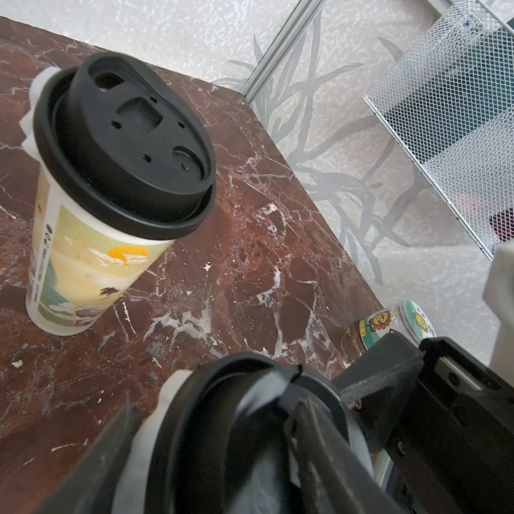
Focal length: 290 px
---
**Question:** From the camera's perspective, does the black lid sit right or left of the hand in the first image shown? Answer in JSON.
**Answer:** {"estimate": "left"}

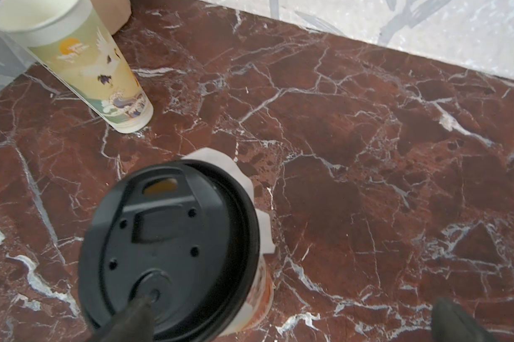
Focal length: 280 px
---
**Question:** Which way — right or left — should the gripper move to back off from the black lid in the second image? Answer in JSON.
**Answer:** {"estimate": "right"}

